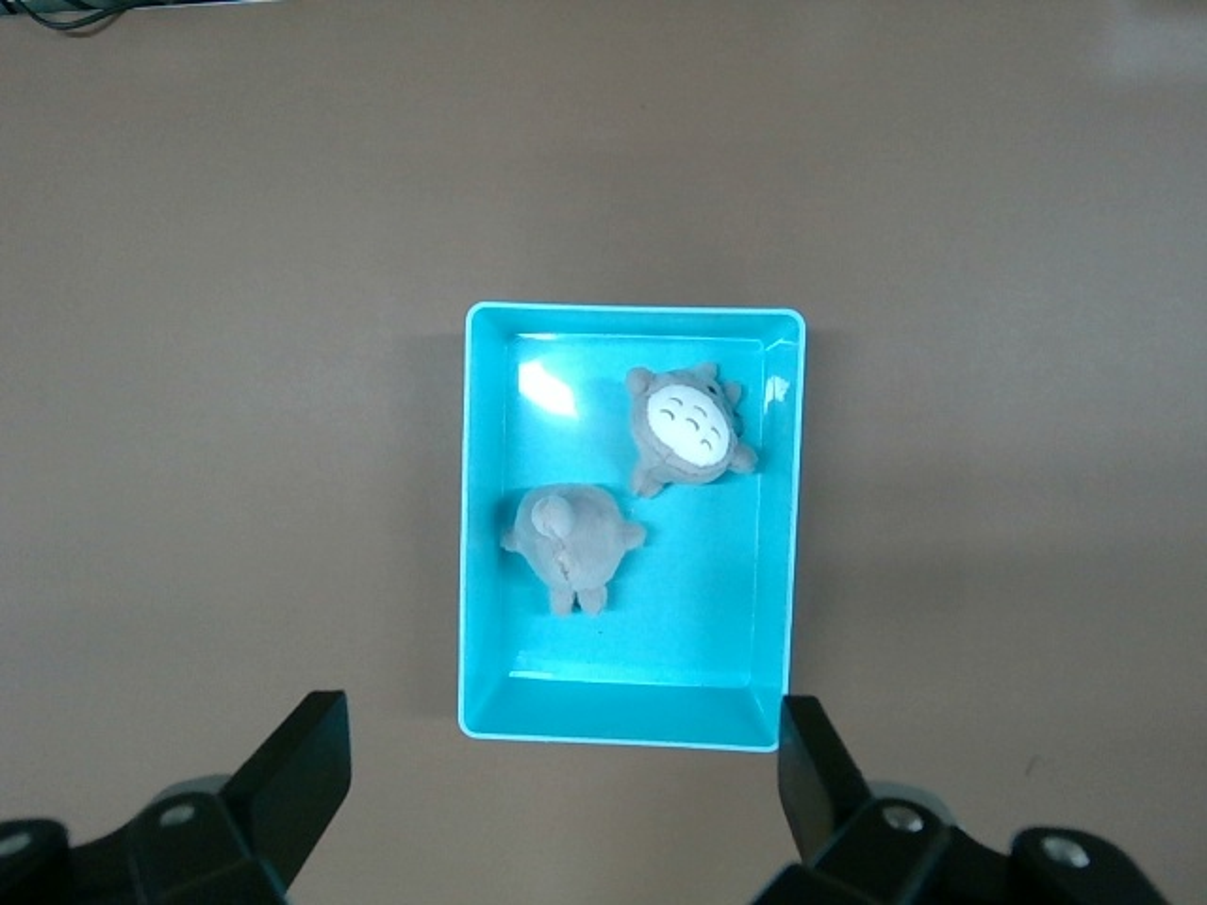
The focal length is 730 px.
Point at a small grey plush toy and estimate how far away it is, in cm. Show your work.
Pixel: (572, 532)
Endpoints: (519, 515), (614, 573)
Span in pixels = sqrt((614 - 519)^2 + (573 - 515)^2) = 111 px
Real span ≈ 8.8 cm
Distance from the camera = focal length * real span / span in pixels = 730 * 8.8 / 111 = 57.9 cm
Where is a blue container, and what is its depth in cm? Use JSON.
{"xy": [681, 664], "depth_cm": 63.3}
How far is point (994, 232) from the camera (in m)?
0.603
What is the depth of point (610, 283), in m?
0.616
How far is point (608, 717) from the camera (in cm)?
57.5
